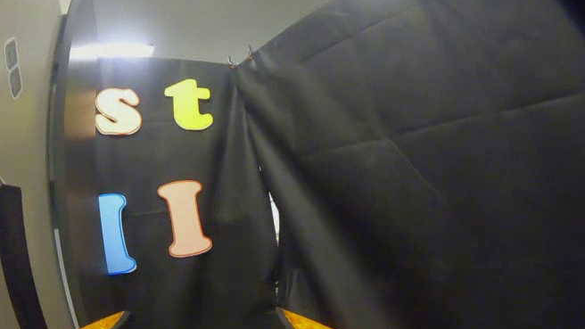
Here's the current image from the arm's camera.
Q: distance from camera to point column 226, row 275?
A: 959 millimetres
Q: How far away does point column 380, row 268 sit from the point where this was shot?
A: 695 millimetres
Q: Estimate the camera's range to point column 426, row 243.
A: 600 millimetres
Q: nearer the camera? point column 220, row 154 or point column 358, row 184
A: point column 358, row 184
Q: how far is point column 380, row 268 from point column 358, row 184 in real life
A: 263 millimetres
